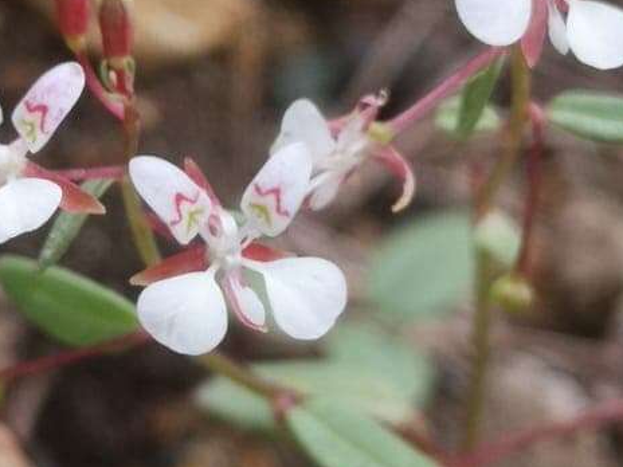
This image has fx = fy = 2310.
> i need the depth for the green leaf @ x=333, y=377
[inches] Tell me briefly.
About 5.6 inches.
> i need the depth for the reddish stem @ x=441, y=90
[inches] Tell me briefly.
About 4.9 inches.
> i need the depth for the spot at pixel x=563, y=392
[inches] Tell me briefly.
About 7.6 inches.
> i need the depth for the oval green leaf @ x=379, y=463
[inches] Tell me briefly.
About 5.3 inches.
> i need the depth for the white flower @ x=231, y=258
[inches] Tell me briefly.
About 4.7 inches.
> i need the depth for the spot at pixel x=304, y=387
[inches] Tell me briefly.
About 5.6 inches.
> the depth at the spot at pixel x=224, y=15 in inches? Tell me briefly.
7.5 inches, roughly.
